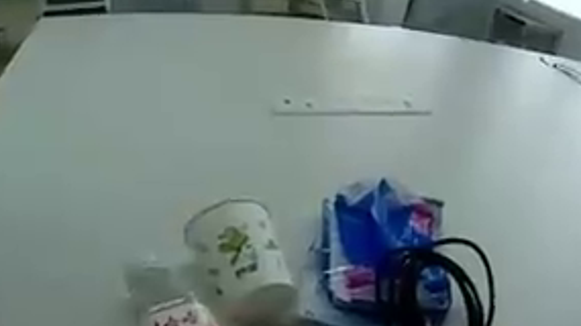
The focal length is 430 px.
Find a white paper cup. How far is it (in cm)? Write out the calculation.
Position in the image: (229, 237)
Opposite edges: (216, 203), (270, 320)
Size in pixels = sqrt((270 - 216)^2 + (320 - 203)^2) = 129 px
Physical size ≈ 9.7 cm
Distance = focal length * physical size / size in pixels = 430 * 9.7 / 129 = 32.3 cm
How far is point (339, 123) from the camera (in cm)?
64.3
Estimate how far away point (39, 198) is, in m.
0.378
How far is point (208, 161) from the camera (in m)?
0.493
